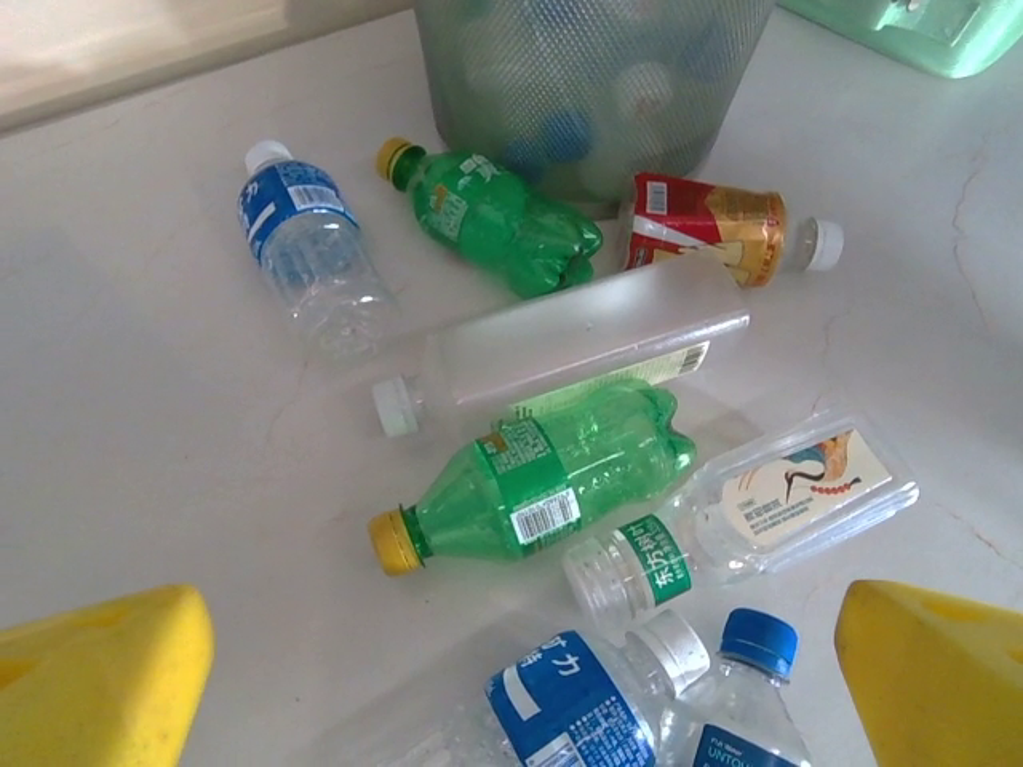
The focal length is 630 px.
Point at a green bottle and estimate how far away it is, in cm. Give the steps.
Pixel: (473, 206)
Endpoints: (459, 253), (512, 174)
Apparent size = sqrt((512 - 459)**2 + (253 - 174)**2) = 95 px
True size ~ 5.7 cm
Depth = focal length * true size / apparent size = 630 * 5.7 / 95 = 37.8 cm
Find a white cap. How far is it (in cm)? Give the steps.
Pixel: (267, 152)
Endpoints: (244, 163), (284, 146)
Apparent size = sqrt((284 - 244)**2 + (163 - 146)**2) = 43 px
True size ~ 2.8 cm
Depth = focal length * true size / apparent size = 630 * 2.8 / 43 = 41.0 cm
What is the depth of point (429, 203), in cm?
38.6
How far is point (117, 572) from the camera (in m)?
0.32
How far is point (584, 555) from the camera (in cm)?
28.5
